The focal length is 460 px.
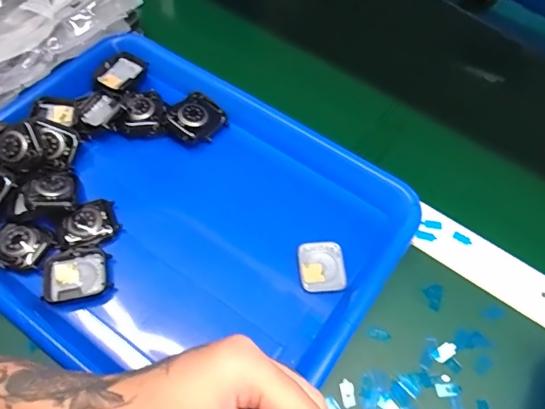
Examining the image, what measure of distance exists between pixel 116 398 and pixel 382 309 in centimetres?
20.0

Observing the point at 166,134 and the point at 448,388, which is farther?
the point at 166,134

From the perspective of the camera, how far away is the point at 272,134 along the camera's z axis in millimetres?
392

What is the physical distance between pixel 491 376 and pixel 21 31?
1.446 feet

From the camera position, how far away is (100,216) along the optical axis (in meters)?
0.350

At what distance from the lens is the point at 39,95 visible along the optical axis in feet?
1.303

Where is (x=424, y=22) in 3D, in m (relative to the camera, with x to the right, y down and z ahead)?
(0.551, -0.659, 1.655)

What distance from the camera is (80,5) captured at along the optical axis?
393mm

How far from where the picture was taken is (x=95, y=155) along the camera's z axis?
15.54 inches

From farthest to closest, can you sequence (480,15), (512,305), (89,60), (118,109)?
(480,15)
(89,60)
(118,109)
(512,305)

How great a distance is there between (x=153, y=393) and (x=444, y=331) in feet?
0.722

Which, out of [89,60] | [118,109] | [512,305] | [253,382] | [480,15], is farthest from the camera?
[480,15]

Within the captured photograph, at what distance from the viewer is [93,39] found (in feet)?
1.363

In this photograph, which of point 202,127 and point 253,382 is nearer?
point 253,382

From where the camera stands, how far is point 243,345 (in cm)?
21.0

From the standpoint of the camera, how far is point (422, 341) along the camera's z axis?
1.076ft

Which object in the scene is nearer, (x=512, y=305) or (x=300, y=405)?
(x=300, y=405)

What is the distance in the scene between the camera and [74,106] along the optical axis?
39.6 cm

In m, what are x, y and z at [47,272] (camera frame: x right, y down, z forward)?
(-0.163, 0.049, 0.332)

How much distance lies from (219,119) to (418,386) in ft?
0.869

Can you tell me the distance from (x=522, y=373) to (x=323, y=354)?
14.3 cm

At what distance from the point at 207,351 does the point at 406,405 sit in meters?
0.166

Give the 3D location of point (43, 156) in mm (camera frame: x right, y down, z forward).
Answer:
(-181, -38, 361)
